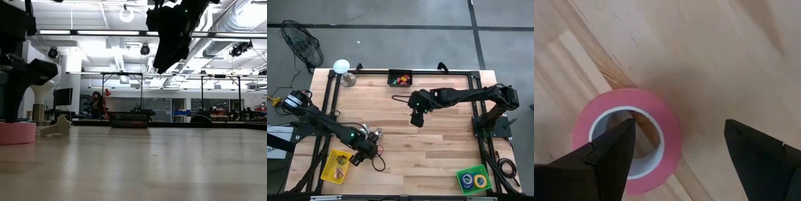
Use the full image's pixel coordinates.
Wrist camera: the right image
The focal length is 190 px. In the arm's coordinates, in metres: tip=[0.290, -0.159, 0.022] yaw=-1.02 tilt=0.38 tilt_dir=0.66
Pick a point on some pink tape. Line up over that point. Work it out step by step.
Pink tape: pixel (671, 130)
Going straight down, the gripper lands at: (681, 131)
Offset right in the picture ≈ -0.006 m
Offset up in the picture ≈ 0.001 m
Picture right, in the arm's axes = (cos(yaw), sin(yaw)) = (cos(-1.02), sin(-1.02)) = (0.523, -0.852)
Picture up, in the arm's axes = (-sin(yaw), cos(yaw)) = (0.852, 0.523)
Move = offset right × picture right + offset up × picture up = -0.006 × (0.523, -0.852) + 0.001 × (0.852, 0.523) = (-0.002, 0.006) m
New position = tip + move = (0.290, -0.159) + (-0.002, 0.006) = (0.288, -0.153) m
Length of the move = √((-0.002)² + 0.006²) = 0.006 m
Lined up before the move (within 0.02 m)? 0.006 < 0.02, so yes
